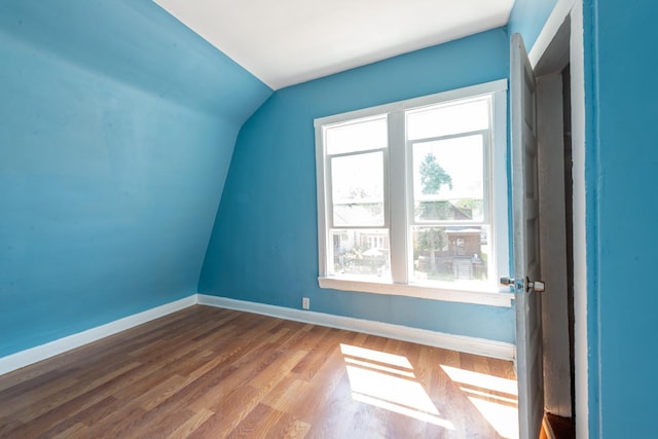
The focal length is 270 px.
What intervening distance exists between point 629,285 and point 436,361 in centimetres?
172

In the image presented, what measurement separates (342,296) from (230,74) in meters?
2.48

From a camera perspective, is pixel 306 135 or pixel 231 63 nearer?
pixel 231 63

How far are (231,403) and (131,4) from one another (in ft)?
8.71

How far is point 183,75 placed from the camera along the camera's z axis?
2266 mm

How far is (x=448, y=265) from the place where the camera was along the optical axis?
2439 millimetres

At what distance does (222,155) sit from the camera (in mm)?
3219

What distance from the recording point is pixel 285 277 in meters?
3.15

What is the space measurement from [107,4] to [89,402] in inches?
102

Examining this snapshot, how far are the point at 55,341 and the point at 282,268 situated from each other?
2.20 meters

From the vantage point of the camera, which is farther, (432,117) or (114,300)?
(114,300)

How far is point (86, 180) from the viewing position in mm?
2137

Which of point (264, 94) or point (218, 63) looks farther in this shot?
point (264, 94)

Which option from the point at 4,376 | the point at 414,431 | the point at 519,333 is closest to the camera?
the point at 519,333

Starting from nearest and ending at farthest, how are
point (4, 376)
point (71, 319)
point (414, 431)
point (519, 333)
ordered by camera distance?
1. point (519, 333)
2. point (414, 431)
3. point (4, 376)
4. point (71, 319)

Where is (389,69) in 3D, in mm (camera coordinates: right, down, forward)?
(571, -1426, 2543)

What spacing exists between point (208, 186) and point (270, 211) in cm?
83

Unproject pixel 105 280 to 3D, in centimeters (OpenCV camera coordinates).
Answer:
(-227, 62, 272)

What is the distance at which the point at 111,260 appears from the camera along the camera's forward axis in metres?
2.66

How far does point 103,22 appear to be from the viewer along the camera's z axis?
5.48 ft

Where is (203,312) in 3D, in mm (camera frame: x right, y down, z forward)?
(-1664, 1222, 3537)

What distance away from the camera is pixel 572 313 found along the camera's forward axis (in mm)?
1706

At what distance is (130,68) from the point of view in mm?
1979
